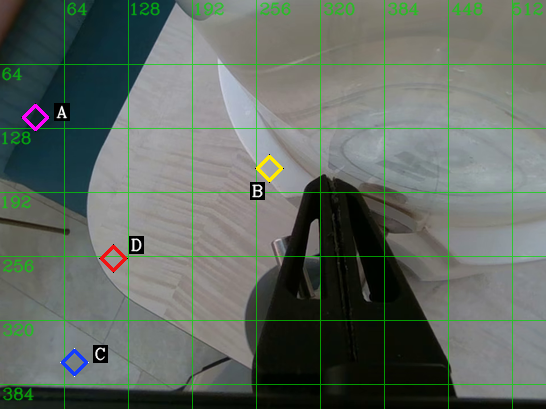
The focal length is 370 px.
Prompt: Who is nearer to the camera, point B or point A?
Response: point B

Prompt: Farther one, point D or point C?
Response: point C

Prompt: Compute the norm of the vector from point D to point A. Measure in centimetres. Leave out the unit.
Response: 71.0

